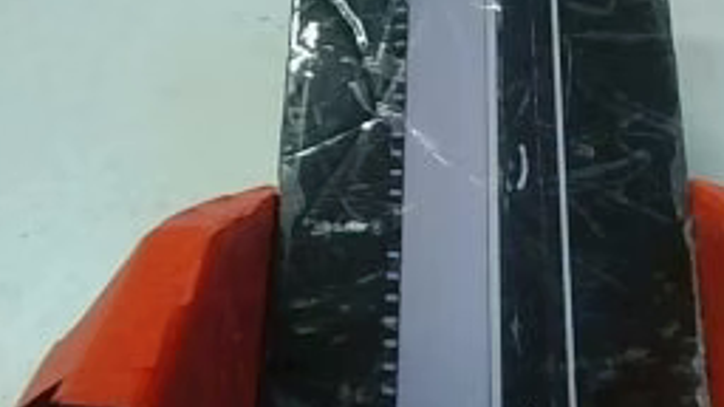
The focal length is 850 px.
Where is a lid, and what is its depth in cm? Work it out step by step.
Pixel: (479, 120)
Edges: (281, 175), (685, 175)
Size in the image = 685 - 281 = 404 px
Actual size ≈ 5.8 cm
Distance from the camera = focal length · actual size / size in the image = 850 · 5.8 / 404 = 12.2 cm
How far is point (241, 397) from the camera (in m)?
0.103
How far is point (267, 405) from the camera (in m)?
0.109
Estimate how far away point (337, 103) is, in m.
0.126
